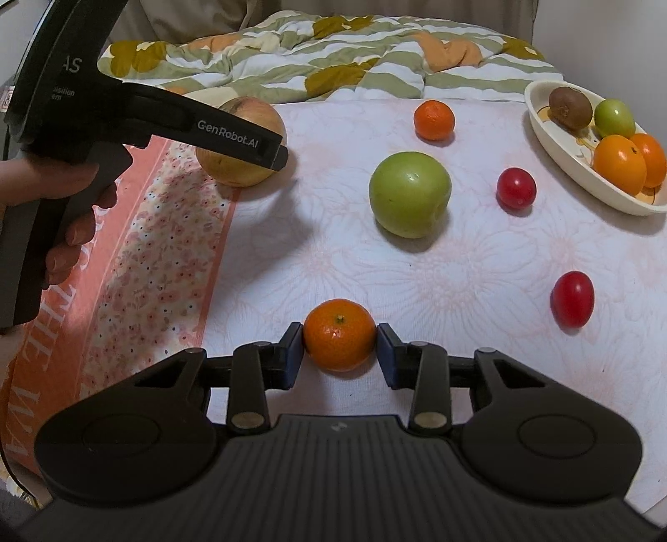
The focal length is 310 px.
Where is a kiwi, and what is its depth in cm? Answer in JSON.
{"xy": [570, 107], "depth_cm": 22.4}
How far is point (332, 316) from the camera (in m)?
0.132
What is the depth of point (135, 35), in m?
0.916
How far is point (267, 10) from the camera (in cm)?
98.8
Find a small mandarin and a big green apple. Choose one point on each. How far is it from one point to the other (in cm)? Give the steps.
Small mandarin: at (339, 340), depth ~ 12.7 cm
Big green apple: at (409, 194), depth ~ 16.7 cm
Offset in the image plane ~ 8.0 cm
Depth offset = 16.7 - 12.7 = 4.0 cm
Distance = sqrt(offset in the image plane**2 + depth offset**2) = sqrt(8.0**2 + 4.0**2) = 8.9 cm
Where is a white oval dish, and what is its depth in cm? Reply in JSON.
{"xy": [555, 142], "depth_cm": 19.7}
